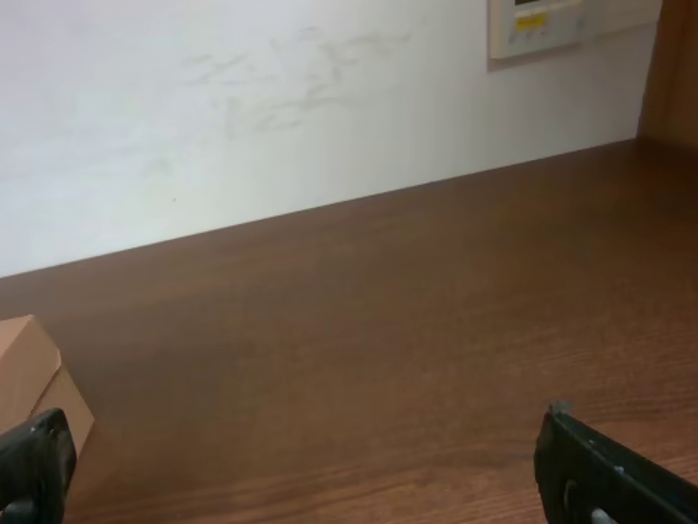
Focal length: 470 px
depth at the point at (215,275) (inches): 19.9
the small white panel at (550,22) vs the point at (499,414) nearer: point at (499,414)
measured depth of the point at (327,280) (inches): 18.5
